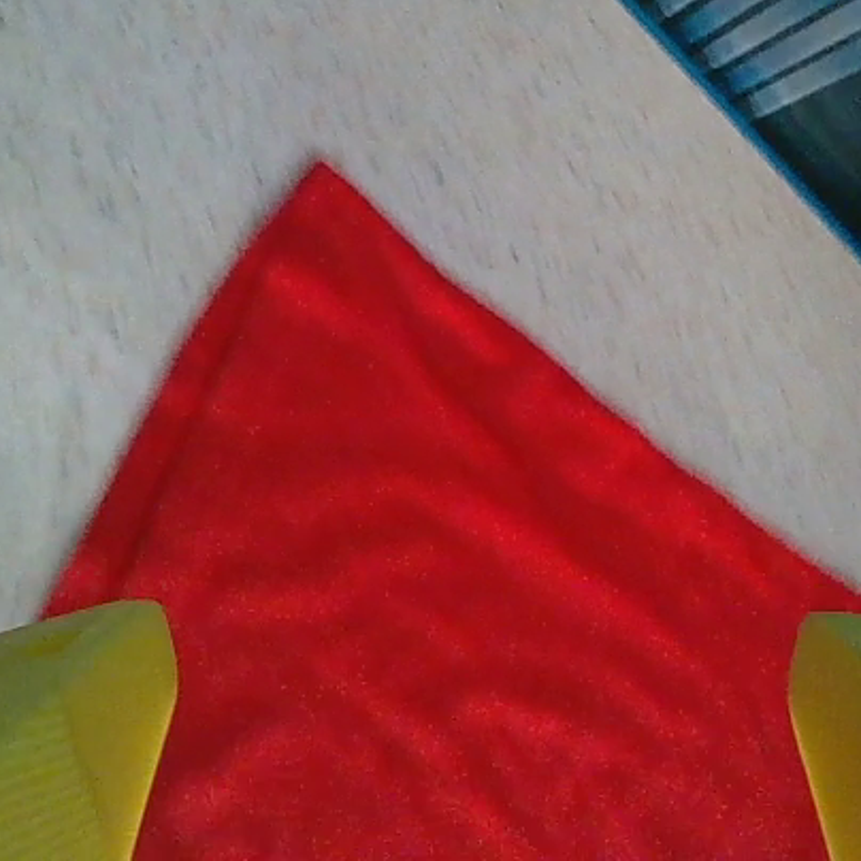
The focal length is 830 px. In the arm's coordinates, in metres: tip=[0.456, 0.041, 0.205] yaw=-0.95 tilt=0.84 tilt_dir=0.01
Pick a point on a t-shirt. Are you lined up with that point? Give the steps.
T-shirt: pixel (427, 563)
Spot straight below the gripper: (146, 554)
Error right in the image ≈ 0.098 m
Error up in the image ≈ -0.005 m
Image right, in the arm's axes = (cos(yaw), sin(yaw)) = (cos(-0.95), sin(-0.95)) = (0.582, -0.813)
Image up, in the arm's axes = (-sin(yaw), cos(yaw)) = (0.813, 0.582)
Move = error right · image right + error up · image up = 0.098 · (0.582, -0.813) + (-0.005) · (0.813, 0.582) = (0.053, -0.083) m
Target = tip + move = (0.456, 0.041) + (0.053, -0.083) = (0.509, -0.042) m
Length of the move = √(0.053² + (-0.083)²) = 0.098 m
Lined up (within 0.02 m)? 0.098 ≥ 0.02, so no
